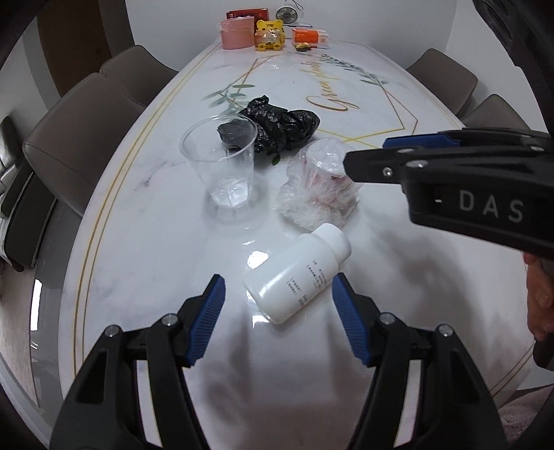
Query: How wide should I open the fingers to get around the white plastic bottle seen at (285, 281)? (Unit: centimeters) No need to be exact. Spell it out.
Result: four centimetres
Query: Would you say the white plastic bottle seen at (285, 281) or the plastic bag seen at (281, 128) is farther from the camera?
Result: the plastic bag
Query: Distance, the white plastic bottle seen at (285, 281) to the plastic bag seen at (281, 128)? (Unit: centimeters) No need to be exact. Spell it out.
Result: seventeen centimetres
